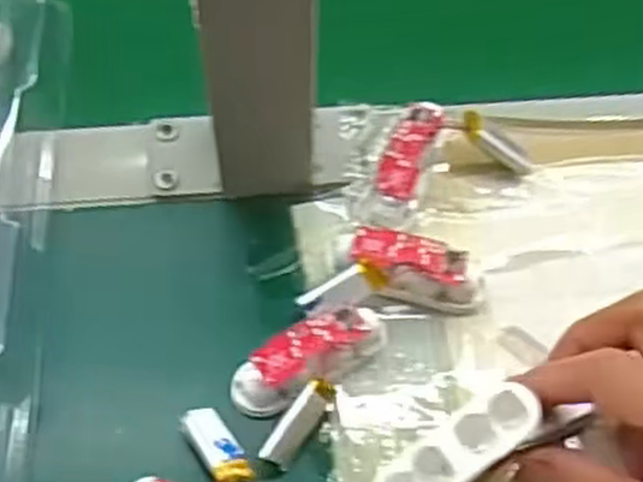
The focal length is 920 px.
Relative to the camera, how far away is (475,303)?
36.3 cm

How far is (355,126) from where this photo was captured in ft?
1.331

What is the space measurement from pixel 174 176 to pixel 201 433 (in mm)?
117

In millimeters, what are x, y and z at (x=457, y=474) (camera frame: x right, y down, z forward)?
(46, 79, 313)

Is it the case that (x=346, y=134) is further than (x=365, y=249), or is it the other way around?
(x=346, y=134)

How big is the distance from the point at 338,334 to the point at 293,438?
0.041 m

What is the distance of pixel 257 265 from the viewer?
1.227ft

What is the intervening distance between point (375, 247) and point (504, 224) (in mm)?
63

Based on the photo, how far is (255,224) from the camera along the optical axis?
38.8cm

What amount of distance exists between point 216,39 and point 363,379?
0.138m

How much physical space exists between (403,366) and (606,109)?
15.4 centimetres

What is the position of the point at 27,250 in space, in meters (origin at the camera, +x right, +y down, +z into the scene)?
(-0.118, 0.004, 0.361)

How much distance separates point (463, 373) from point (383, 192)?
3.03 inches

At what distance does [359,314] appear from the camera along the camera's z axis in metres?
0.347

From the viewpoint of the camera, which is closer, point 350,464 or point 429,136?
point 350,464

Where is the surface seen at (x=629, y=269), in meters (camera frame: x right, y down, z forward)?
(0.124, 0.012, 0.378)

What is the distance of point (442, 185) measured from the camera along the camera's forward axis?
1.289 feet

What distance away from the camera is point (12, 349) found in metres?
0.346

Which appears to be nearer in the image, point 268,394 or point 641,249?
point 268,394

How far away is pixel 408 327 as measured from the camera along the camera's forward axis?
366mm

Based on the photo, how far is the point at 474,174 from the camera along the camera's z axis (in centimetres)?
39.7
